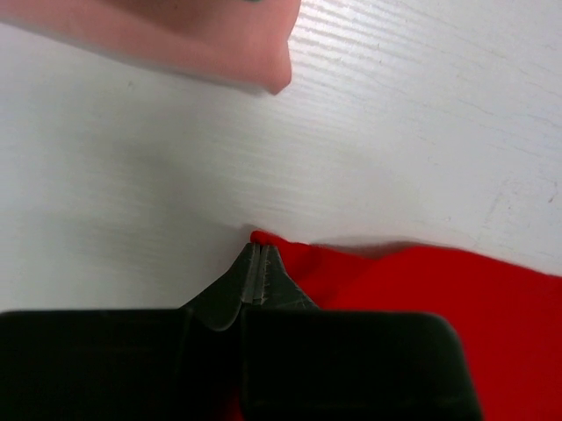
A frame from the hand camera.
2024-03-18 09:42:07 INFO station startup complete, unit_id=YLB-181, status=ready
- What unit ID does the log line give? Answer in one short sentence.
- The unit ID in the log is YLB-181.
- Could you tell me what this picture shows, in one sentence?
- A dark gripper is at the corner of a bright red cloth on a pale surface, with a pinkish item partly in view at the top left.
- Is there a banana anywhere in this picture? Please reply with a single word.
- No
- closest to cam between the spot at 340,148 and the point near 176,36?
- the point near 176,36
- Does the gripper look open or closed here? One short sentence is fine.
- The gripper looks closed, with its two tips together.
